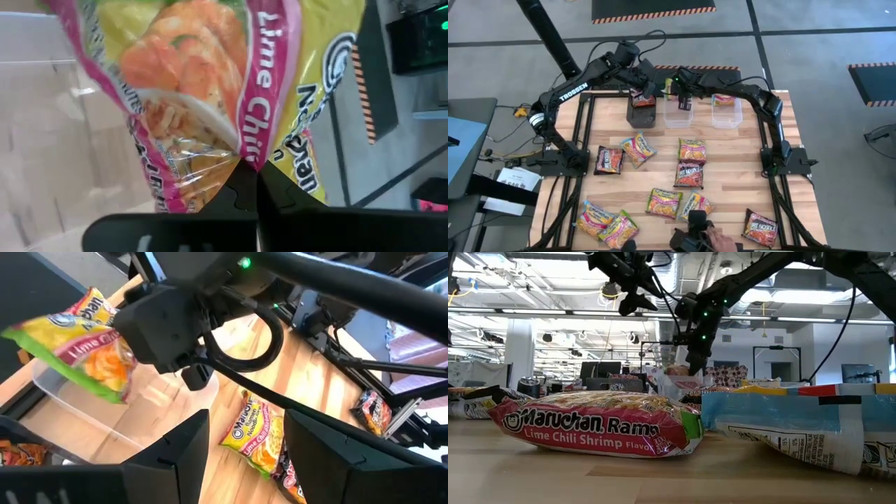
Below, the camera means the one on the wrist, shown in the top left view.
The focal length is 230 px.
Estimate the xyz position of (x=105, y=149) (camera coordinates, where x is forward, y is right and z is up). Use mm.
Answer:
(166, -90, -16)

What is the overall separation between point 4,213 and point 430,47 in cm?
245.3

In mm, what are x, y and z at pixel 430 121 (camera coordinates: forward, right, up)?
(2460, 2214, 72)

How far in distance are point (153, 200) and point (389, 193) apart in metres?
2.301

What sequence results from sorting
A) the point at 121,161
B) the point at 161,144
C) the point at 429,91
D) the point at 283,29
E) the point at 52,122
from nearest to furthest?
the point at 283,29
the point at 161,144
the point at 52,122
the point at 121,161
the point at 429,91

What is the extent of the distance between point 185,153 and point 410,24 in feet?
7.754

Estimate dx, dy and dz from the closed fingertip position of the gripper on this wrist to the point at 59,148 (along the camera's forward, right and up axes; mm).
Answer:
(42, -124, 5)

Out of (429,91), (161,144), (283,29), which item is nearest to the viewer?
(283,29)

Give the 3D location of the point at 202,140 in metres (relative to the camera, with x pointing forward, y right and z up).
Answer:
(0.092, -0.010, -0.005)

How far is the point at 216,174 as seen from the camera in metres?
0.096

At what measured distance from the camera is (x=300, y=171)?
0.351ft

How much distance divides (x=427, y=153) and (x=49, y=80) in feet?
10.895

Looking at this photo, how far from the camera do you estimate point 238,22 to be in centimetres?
7.6

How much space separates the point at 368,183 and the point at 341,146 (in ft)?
1.804

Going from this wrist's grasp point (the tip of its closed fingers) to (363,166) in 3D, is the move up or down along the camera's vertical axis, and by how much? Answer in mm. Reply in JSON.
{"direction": "down", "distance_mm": 296}

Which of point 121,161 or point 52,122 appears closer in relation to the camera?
point 52,122

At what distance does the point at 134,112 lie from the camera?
9.0 centimetres

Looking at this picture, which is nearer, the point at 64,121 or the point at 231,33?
the point at 231,33

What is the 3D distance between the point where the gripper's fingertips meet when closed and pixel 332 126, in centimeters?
161.5

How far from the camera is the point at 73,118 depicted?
0.154 metres

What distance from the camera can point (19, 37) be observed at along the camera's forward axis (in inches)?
5.36

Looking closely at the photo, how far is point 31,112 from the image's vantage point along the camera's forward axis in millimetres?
142

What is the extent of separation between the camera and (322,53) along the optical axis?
0.257ft

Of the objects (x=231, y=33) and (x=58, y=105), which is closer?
(x=231, y=33)

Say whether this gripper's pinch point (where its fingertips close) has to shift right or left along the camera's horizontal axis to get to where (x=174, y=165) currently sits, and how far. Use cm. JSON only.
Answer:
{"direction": "left", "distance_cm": 3.4}

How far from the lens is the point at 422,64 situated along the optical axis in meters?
1.800

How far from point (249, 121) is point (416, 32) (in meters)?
2.356
